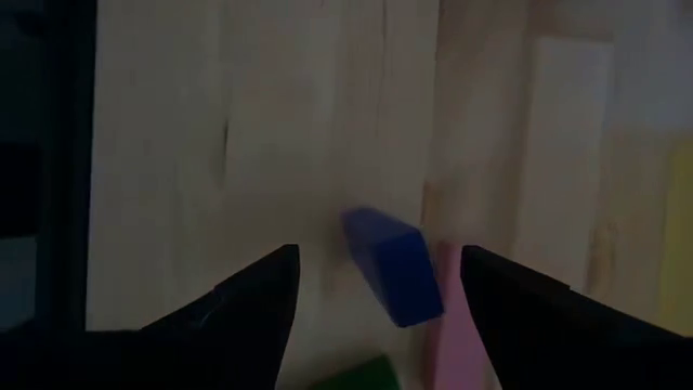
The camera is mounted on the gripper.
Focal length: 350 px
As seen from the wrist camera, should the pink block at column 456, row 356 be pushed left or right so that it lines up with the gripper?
Left
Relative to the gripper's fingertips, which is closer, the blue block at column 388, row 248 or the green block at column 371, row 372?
The blue block
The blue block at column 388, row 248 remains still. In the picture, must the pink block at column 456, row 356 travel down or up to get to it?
Up
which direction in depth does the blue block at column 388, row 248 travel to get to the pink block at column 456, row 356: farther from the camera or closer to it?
Farther
